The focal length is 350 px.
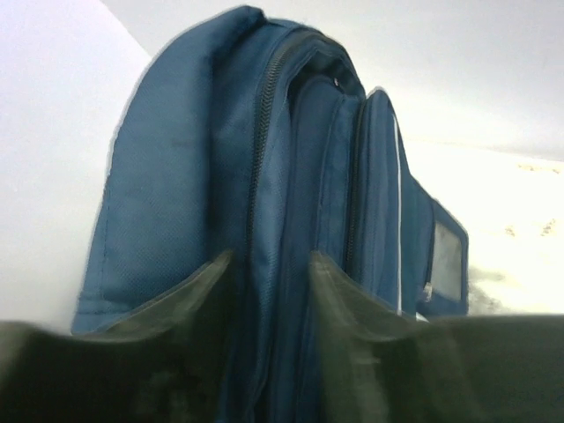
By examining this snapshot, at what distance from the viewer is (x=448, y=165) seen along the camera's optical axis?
1.904 ft

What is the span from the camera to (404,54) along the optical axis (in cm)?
48.7

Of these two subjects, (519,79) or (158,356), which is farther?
(519,79)

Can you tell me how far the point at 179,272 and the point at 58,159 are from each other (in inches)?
28.76

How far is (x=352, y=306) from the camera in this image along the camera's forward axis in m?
0.086

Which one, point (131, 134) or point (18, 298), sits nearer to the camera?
point (131, 134)

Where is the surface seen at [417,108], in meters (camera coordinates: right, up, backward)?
(0.217, 0.172, -0.562)

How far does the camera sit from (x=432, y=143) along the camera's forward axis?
612 millimetres

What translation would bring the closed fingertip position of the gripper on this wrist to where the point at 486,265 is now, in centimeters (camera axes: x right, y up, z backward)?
(28.5, -5.2, -32.4)

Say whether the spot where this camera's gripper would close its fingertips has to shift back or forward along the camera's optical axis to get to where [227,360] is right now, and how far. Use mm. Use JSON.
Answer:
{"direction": "back", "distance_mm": 26}

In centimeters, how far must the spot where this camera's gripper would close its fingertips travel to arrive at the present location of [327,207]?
4.0

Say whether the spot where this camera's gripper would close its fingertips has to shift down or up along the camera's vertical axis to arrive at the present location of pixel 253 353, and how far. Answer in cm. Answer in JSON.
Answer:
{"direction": "down", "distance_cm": 3.2}

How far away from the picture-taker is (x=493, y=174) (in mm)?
537

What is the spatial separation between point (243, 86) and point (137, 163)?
0.178ft

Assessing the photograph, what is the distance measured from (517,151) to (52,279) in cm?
92.6

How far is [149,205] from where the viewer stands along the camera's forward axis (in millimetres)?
127

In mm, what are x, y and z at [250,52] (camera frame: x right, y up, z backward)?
(-15, 73, -155)

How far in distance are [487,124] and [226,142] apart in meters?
0.513

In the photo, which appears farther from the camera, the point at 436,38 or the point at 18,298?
the point at 18,298

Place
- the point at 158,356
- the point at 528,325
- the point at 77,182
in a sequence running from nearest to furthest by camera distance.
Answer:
1. the point at 528,325
2. the point at 158,356
3. the point at 77,182

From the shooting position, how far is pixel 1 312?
683 mm

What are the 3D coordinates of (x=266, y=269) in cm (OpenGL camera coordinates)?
(-0.7, -2.1, -13.2)

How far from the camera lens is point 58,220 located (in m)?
0.728

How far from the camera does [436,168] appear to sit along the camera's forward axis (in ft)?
1.922

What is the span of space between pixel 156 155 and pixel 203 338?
2.91 inches

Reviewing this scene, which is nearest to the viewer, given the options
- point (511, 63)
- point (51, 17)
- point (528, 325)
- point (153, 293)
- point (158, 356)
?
point (528, 325)

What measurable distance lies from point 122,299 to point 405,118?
57.4 centimetres
